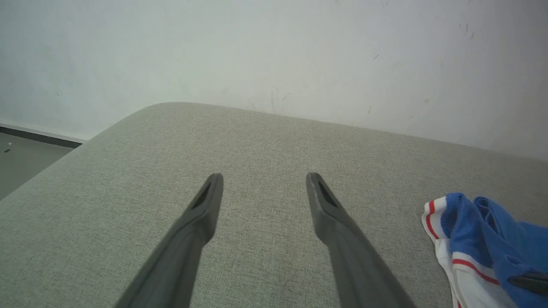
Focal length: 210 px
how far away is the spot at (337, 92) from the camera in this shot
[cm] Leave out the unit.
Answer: 56.1
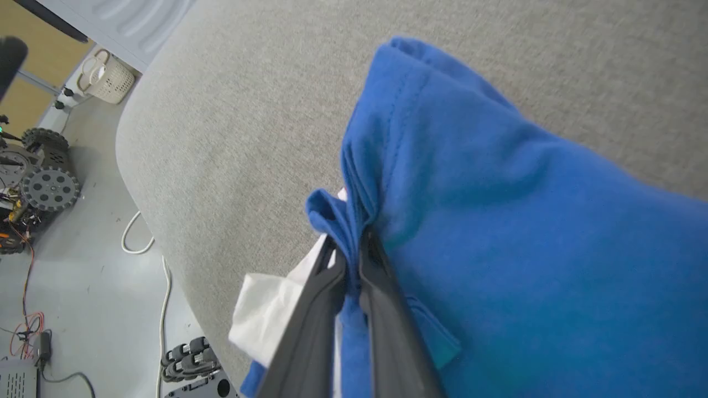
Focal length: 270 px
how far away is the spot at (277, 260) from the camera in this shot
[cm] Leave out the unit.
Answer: 16.7
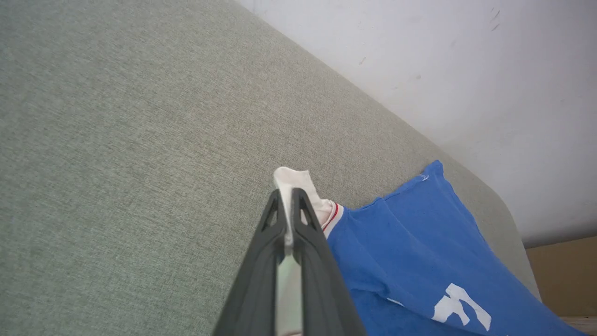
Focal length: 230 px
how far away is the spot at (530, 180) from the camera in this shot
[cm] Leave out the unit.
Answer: 68.8
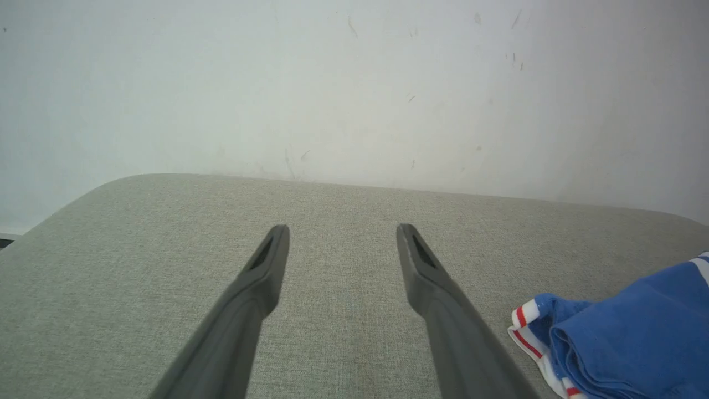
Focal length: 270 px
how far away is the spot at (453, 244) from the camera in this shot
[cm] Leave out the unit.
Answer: 30.7
